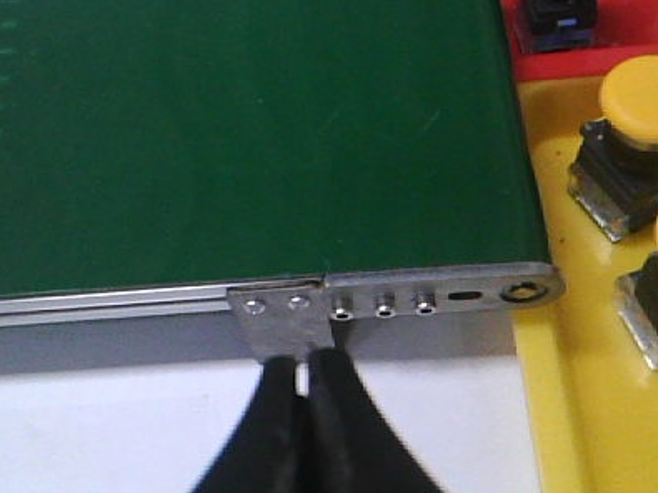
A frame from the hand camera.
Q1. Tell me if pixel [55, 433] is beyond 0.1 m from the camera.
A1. Yes

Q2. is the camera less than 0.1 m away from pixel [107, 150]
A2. No

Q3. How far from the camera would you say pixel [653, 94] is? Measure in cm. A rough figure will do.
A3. 29 cm, roughly.

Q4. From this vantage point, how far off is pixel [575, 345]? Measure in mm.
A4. Estimated at 335 mm.

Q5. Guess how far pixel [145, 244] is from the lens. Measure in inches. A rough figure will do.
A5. It's 12 in away.

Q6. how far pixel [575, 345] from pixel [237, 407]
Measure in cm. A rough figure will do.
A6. I get 14 cm.

